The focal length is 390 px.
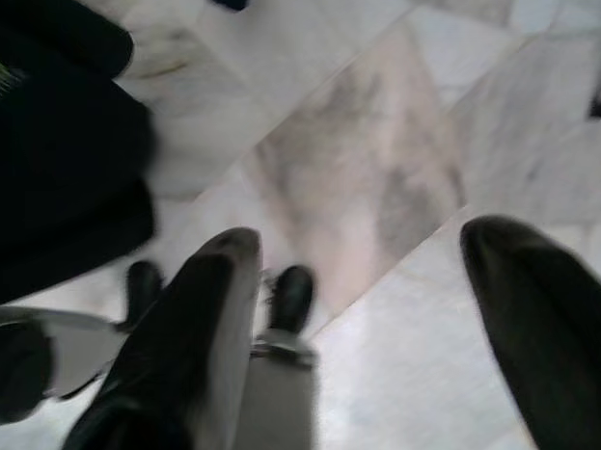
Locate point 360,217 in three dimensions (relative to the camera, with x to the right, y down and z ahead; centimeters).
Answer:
(10.0, -1.3, 65.4)

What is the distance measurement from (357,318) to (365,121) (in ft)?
1.08

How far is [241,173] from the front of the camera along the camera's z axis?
2.199 ft

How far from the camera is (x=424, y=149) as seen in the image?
0.65m

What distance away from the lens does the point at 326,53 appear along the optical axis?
0.66 metres

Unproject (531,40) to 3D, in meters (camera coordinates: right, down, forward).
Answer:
(0.385, -0.307, 0.641)

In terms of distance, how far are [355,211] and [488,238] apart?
1.871 feet

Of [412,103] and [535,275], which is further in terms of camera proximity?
[412,103]

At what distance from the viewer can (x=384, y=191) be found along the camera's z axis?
0.65m

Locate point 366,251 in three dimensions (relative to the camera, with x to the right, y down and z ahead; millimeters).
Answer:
(110, 45, 653)

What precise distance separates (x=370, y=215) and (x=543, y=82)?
0.36 metres

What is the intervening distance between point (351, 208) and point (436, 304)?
0.21m

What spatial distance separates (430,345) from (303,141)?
401 mm

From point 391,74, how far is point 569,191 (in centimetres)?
35.1

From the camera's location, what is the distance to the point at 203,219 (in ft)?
2.22

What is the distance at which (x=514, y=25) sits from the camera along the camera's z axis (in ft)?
2.11

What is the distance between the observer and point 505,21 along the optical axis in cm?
64.3

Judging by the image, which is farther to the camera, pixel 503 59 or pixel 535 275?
pixel 503 59

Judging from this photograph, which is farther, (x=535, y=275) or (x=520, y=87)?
(x=520, y=87)

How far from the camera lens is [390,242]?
0.65 metres

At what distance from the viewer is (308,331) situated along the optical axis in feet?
2.17
